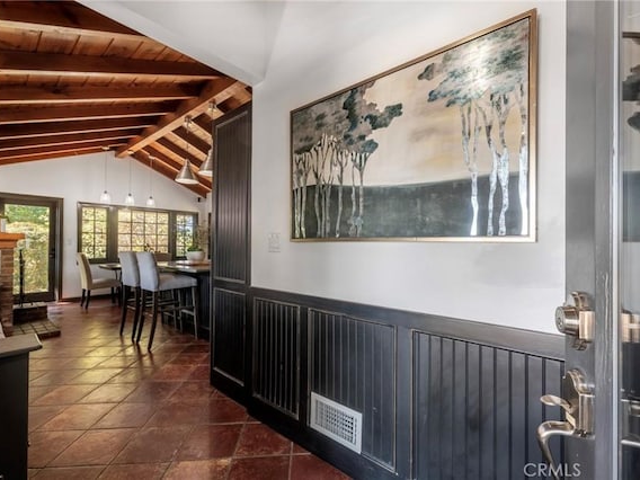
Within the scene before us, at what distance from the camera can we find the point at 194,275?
179 inches

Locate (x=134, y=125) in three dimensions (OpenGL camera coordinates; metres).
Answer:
(-3.14, 1.95, -5.71)

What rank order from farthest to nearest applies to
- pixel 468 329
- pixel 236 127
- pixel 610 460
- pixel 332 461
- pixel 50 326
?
1. pixel 50 326
2. pixel 236 127
3. pixel 332 461
4. pixel 468 329
5. pixel 610 460

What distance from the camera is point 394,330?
5.03ft

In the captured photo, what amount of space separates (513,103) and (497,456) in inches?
52.2

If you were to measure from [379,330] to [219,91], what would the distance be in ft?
11.5

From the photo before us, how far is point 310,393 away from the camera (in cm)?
196

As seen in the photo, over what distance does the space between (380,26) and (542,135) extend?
3.24 ft

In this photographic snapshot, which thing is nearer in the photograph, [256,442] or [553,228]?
[553,228]

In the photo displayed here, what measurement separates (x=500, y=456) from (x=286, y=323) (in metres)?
1.31

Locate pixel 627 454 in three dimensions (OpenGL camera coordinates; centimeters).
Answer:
(52, -36, -53)

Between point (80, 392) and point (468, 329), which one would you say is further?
point (80, 392)

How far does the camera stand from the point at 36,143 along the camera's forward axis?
554 cm

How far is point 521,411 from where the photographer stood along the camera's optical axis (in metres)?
1.15

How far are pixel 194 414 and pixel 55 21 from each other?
3051 mm

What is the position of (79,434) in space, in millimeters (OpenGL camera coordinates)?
(-1562, -1267, -2203)

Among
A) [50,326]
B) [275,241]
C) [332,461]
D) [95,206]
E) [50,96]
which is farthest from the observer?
[95,206]

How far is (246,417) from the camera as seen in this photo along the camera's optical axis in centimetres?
241

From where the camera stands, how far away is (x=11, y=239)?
13.8 feet

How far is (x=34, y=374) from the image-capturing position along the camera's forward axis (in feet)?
10.5

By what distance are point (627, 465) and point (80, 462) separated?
250 cm

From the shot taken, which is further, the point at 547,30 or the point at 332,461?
the point at 332,461

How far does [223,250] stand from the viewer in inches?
109
